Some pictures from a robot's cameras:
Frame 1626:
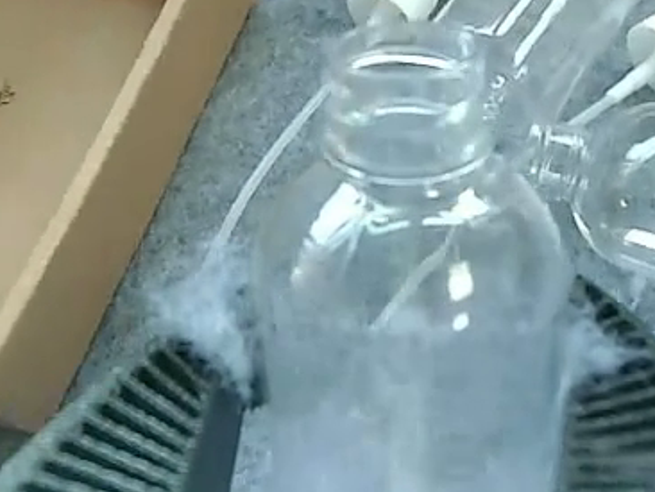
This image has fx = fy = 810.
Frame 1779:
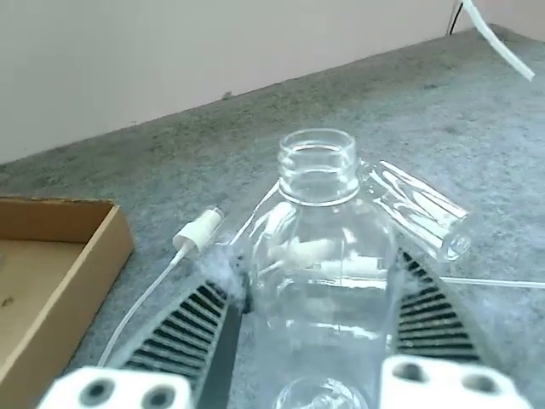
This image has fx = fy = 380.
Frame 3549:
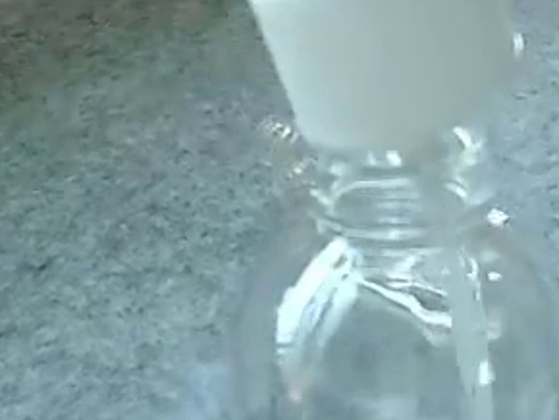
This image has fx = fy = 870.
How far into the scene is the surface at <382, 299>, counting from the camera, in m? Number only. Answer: 0.100
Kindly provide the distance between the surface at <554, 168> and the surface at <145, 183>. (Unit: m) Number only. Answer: 0.157
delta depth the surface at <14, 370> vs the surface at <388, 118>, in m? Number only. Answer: 0.185
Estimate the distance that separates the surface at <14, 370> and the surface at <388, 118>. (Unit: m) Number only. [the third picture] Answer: 0.215
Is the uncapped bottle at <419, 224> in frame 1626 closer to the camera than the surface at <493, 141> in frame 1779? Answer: yes
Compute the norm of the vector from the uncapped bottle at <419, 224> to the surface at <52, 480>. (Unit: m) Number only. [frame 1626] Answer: 0.056
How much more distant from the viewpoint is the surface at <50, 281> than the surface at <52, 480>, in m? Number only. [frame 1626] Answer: 0.097
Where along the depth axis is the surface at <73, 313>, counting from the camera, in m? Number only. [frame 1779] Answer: 0.227
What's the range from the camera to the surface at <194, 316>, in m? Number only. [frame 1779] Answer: 0.102
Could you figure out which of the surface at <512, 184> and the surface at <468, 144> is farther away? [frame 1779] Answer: surface at <468, 144>
